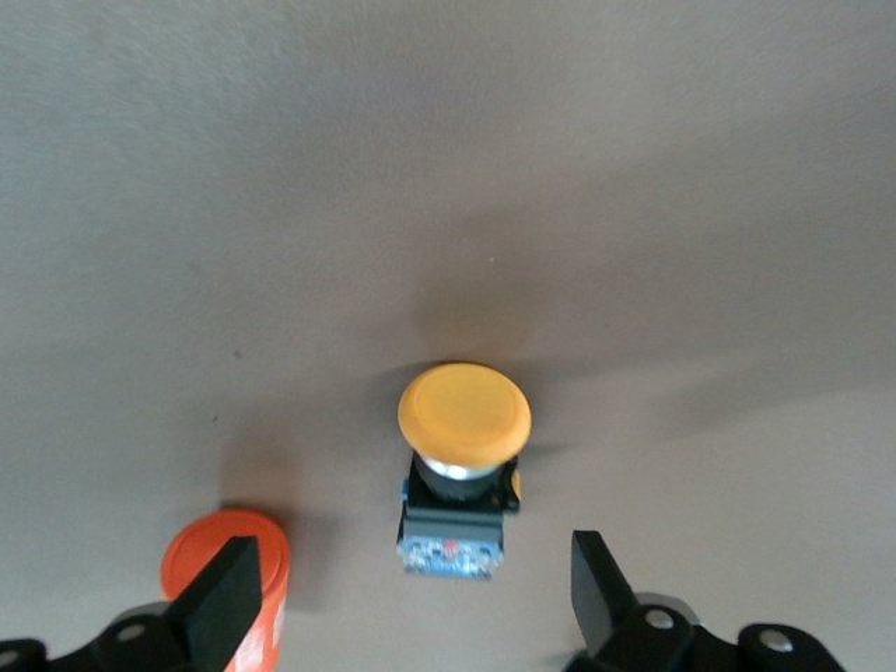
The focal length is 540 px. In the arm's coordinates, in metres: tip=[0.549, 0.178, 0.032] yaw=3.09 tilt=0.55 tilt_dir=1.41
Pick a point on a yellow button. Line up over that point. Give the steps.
Yellow button: at (465, 416)
Where the gripper would land: (422, 511)
Gap right in the image ≈ 0.014 m
Gap up in the image ≈ 0.038 m
Image right, in the arm's axes = (cos(yaw), sin(yaw)) = (cos(3.09), sin(3.09)) = (-0.999, 0.052)
Image up, in the arm's axes = (-sin(yaw), cos(yaw)) = (-0.052, -0.999)
Move = gap right × image right + gap up × image up = 0.014 × (-0.999, 0.052) + 0.038 × (-0.052, -0.999) = (-0.016, -0.037) m
Target = tip + move = (0.549, 0.178) + (-0.016, -0.037) = (0.533, 0.141) m
Distance to move = √((-0.016)² + (-0.037)²) = 0.040 m
Lined up to begin with (within 0.02 m)? 0.040 ≥ 0.02, so no
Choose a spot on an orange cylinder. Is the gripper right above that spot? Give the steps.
Orange cylinder: at (200, 539)
Where the gripper would land: (422, 511)
Gap right in the image ≈ -0.088 m
Gap up in the image ≈ -0.035 m
Image right, in the arm's axes = (cos(yaw), sin(yaw)) = (cos(3.09), sin(3.09)) = (-0.999, 0.052)
Image up, in the arm's axes = (-sin(yaw), cos(yaw)) = (-0.052, -0.999)
Move = gap right × image right + gap up × image up = -0.088 × (-0.999, 0.052) + (-0.035) × (-0.052, -0.999) = (0.090, 0.030) m
Target = tip + move = (0.549, 0.178) + (0.090, 0.030) = (0.639, 0.208) m
Distance to move = √(0.090² + 0.030²) = 0.095 m
Lined up (within 0.02 m)? 0.095 ≥ 0.02, so no
